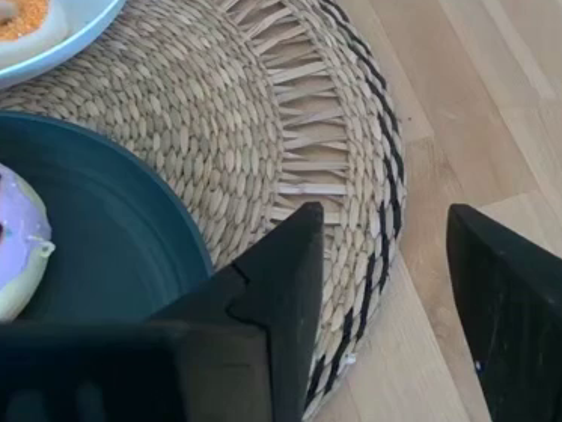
The approach depth from the fingertips to the mini donut at pixel (6, 17) is about 143 mm.
You point straight at the mini donut at pixel (6, 17) after moving 173 mm to the left and 34 mm up.
Moving straight along its axis, the tool tip reaches the level of the black plate at pixel (130, 261) after 82 mm.
For the TCP to aim directly at the black plate at pixel (130, 261), the required in-plane correction is 103 mm to the left and 61 mm down.
